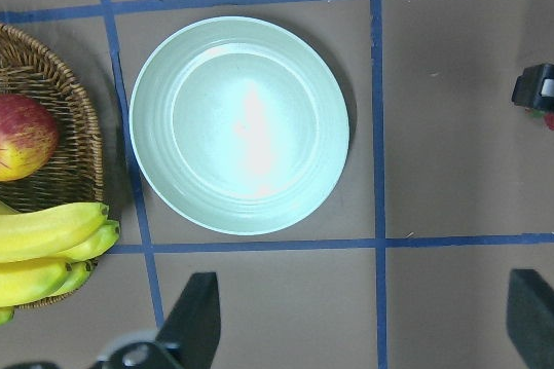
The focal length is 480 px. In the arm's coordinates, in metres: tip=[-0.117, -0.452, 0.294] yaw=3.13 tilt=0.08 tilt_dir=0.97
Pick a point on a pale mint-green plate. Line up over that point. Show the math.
Pale mint-green plate: at (241, 123)
Spot straight below the gripper: (360, 120)
Error right in the image ~ -0.110 m
Error up in the image ~ 0.000 m
Image right, in the arm's axes = (cos(yaw), sin(yaw)) = (cos(3.13), sin(3.13)) = (-1.000, 0.012)
Image up, in the arm's axes = (-sin(yaw), cos(yaw)) = (-0.012, -1.000)
Move = error right * image right + error up * image up = -0.110 * (-1.000, 0.012) + 0.000 * (-0.012, -1.000) = (0.110, -0.001) m
Target = tip + move = (-0.117, -0.452) + (0.110, -0.001) = (-0.007, -0.453) m
Distance to move = sqrt(0.110**2 + (-0.001)**2) = 0.110 m
Lined up to begin with (within 0.02 m)? 0.110 >= 0.02, so no
